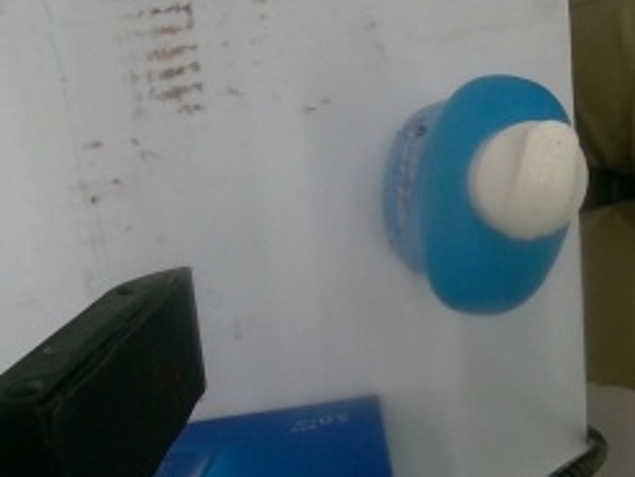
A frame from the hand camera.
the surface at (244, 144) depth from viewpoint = 335 mm
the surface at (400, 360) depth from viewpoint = 348 mm
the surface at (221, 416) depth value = 351 mm
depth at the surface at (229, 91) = 332 mm
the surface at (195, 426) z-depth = 341 mm
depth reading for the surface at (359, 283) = 343 mm
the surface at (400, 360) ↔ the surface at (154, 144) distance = 195 mm
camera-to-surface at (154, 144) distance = 335 mm
